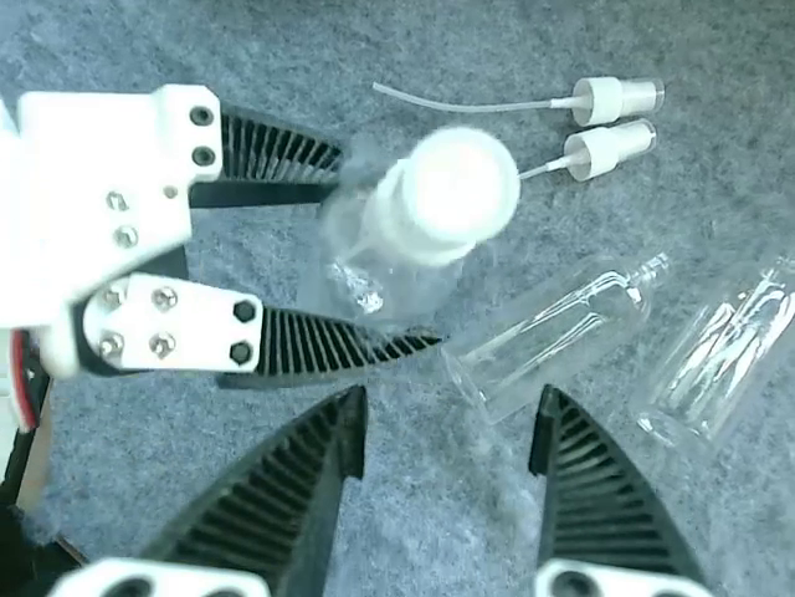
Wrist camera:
Quick check: the bottle at (553, 330) wider than 1.8 centimetres? Yes or no?
yes
How far from the camera would you say the bottle at (553, 330) is? (in cm) No need to be exact.
27 centimetres
